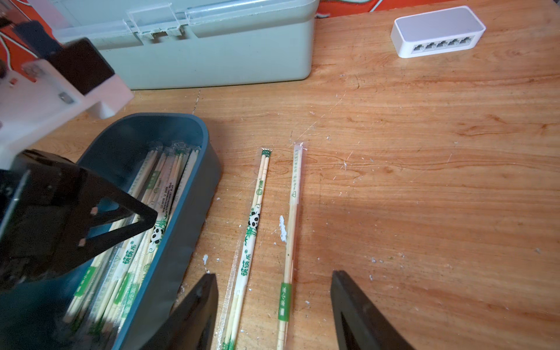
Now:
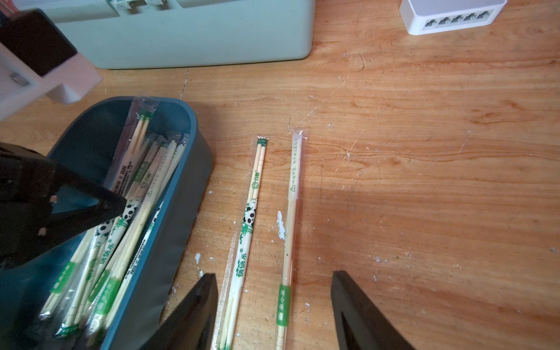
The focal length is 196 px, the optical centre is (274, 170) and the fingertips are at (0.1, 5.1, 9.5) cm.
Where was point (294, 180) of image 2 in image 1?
[295, 187]
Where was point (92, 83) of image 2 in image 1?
[126, 100]
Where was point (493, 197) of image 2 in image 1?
[480, 202]
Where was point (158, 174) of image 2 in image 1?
[171, 182]
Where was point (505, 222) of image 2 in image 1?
[492, 224]
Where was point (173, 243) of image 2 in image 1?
[183, 244]
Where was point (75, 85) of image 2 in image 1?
[111, 102]
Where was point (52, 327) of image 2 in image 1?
[74, 328]
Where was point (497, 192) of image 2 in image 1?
[483, 198]
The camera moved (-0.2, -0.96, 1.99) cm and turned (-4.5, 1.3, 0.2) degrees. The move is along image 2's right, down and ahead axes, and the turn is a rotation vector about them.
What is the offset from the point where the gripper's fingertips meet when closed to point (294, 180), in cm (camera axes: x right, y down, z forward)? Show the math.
Same point in image 1: (295, 187)
Lens distortion: small
Corrected for the turn = (295, 187) rotated by (4.5, -1.3, -0.2) degrees = (290, 171)
Shift in y = 171 - 180 = -9 px, too small to triangulate
Depth ≈ 20.7 cm
Right of the camera = (x - centre x) · depth / focal length = (294 - 274) · 20.7 / 196 = 2.1 cm
Down from the camera = (y - centre y) · depth / focal length = (180 - 170) · 20.7 / 196 = 1.1 cm
From the fingertips = (right, down, depth) - fingertips = (2.1, 1.1, 20.7) - (0.1, 5.1, 9.5) = (2.0, -4.0, 11.2) cm
Between the fingers? no
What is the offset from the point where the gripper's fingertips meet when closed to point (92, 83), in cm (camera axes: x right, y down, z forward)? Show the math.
Same point in image 1: (126, 100)
Lens distortion: small, but non-square pixels can throw off triangulation
Depth ≈ 15.5 cm
Right of the camera ≈ -14.4 cm
Down from the camera ≈ -6.4 cm
From the fingertips = (right, down, depth) - fingertips = (-14.4, -6.4, 15.5) - (0.1, 5.1, 9.5) = (-14.5, -11.5, 6.0) cm
Between the fingers? no
